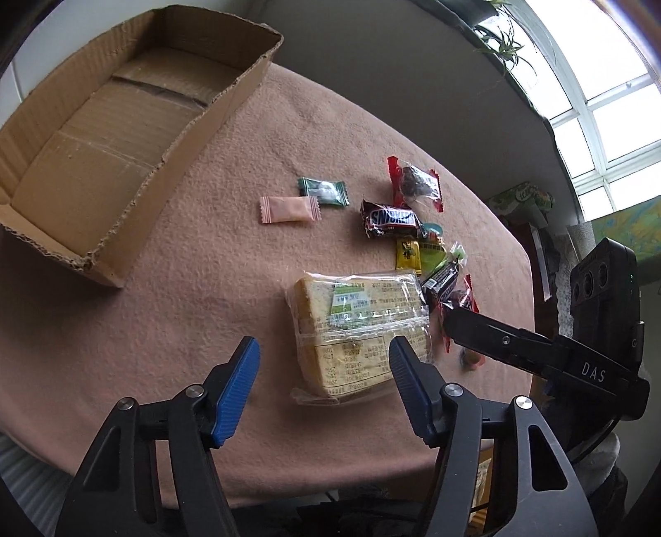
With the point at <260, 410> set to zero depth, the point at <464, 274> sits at 146 millimetres.
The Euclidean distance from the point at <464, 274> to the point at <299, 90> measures 301 millimetres.
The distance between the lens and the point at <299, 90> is 229 millimetres.
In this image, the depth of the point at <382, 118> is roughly 680 millimetres.
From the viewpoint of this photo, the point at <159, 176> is 101 millimetres away.
